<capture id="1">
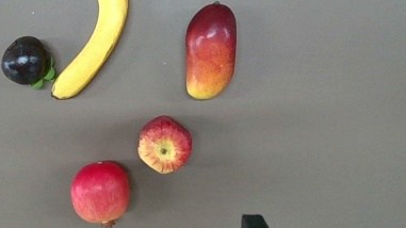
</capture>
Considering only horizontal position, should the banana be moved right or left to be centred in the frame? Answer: right
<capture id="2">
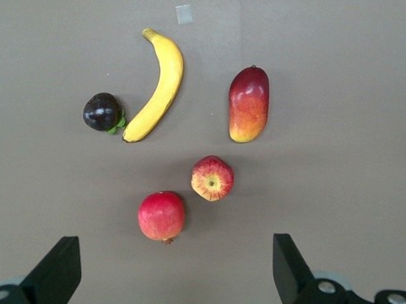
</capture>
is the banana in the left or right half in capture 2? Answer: left
